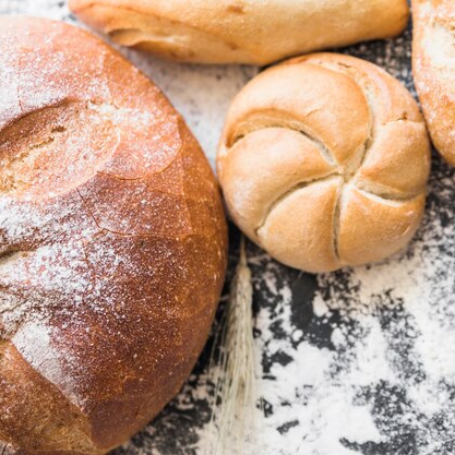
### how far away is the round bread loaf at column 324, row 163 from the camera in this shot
0.452 m

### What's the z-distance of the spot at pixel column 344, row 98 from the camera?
0.453 m

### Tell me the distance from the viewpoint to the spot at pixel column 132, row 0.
0.468 m

